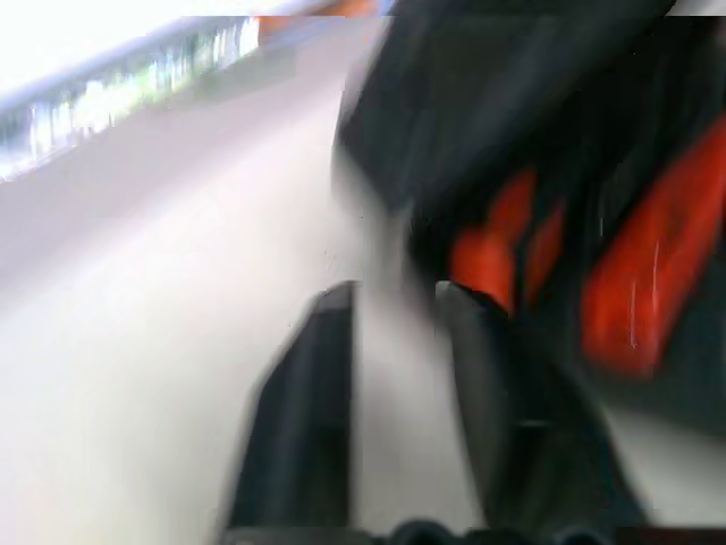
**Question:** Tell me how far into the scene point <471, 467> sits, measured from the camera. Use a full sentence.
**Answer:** The camera depth at point <471, 467> is 3.1 inches.

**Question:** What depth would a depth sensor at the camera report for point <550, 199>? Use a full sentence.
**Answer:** Point <550, 199> lies at roughly 5.5 inches from the camera.

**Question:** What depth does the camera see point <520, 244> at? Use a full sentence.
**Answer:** Looking through the camera, point <520, 244> is about 5.3 inches away.

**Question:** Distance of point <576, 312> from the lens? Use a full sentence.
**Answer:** In this image, the depth of point <576, 312> is roughly 4.9 inches.

